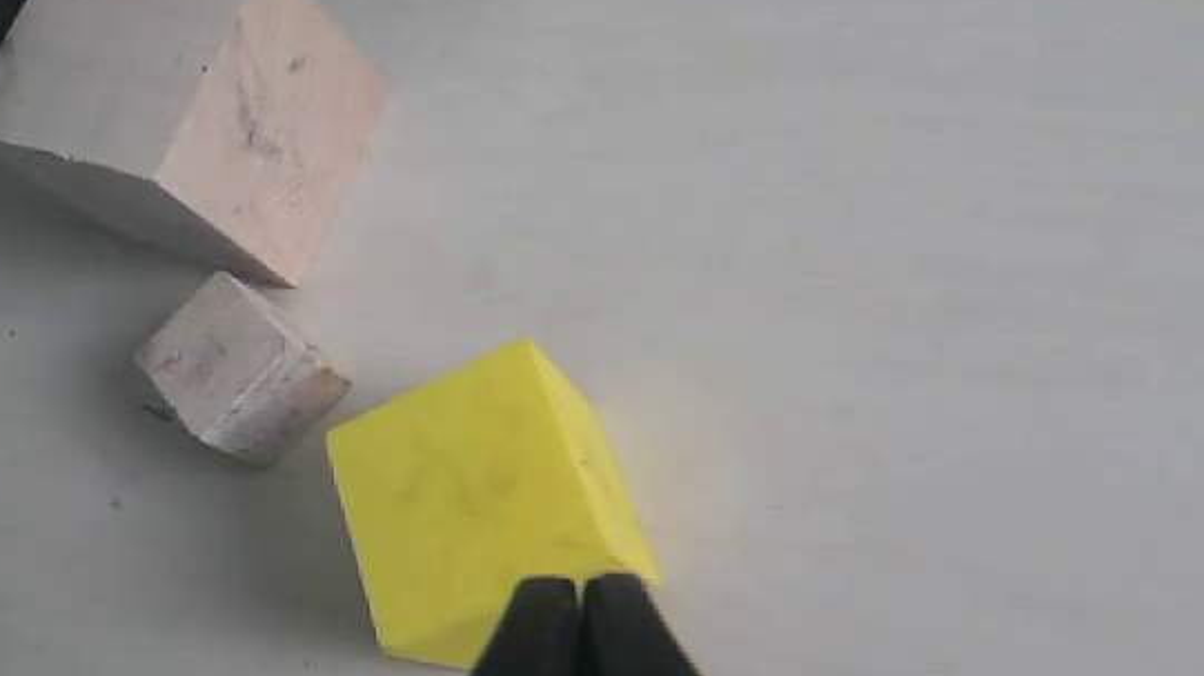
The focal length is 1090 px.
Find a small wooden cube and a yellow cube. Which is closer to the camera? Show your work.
Small wooden cube: pixel (245, 383), depth ~ 32.1 cm
Yellow cube: pixel (477, 483), depth ~ 26.3 cm
Depths: 26.3 < 32.1
Closer: yellow cube
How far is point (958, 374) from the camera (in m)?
0.30
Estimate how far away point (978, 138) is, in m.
0.32
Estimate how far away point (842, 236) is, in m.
0.32
